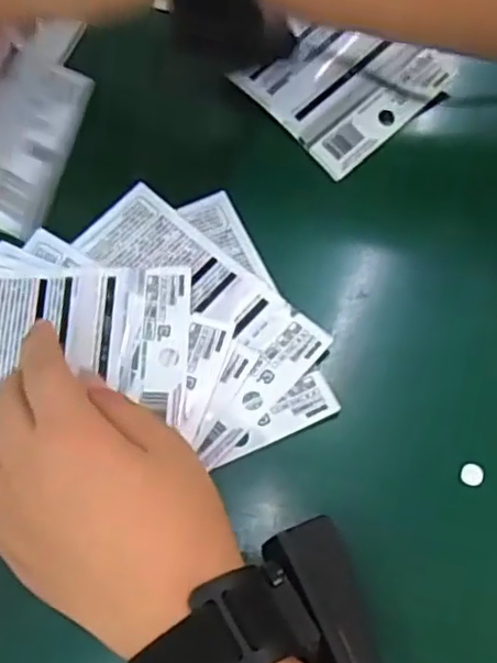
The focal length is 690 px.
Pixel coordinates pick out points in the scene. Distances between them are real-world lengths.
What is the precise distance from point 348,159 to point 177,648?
0.272 meters

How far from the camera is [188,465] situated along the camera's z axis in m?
0.270

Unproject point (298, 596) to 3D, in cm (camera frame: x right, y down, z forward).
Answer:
(1.9, 10.5, 26.1)

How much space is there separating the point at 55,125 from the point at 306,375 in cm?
19.2

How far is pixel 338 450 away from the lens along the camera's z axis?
0.336m

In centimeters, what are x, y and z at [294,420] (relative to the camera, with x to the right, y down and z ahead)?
(2.1, 4.4, 32.5)

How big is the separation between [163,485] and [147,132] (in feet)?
0.962

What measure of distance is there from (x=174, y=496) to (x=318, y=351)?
117 mm

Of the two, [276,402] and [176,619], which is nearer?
[176,619]

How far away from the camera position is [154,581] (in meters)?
0.230

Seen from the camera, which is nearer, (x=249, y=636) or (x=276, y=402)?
(x=249, y=636)

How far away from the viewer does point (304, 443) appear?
1.092ft

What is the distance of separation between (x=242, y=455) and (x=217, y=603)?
9.8 centimetres

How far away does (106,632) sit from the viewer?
24.4cm

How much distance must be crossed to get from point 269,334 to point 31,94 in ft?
0.604

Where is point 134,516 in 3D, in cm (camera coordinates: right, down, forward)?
(-4.1, 6.7, 23.8)

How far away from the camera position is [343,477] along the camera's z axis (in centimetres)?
33.3

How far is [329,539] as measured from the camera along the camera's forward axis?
12.54 inches

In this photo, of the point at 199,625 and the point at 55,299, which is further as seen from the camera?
the point at 55,299

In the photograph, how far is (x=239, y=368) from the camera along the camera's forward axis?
33.6 cm

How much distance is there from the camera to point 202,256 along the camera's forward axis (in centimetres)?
36.3
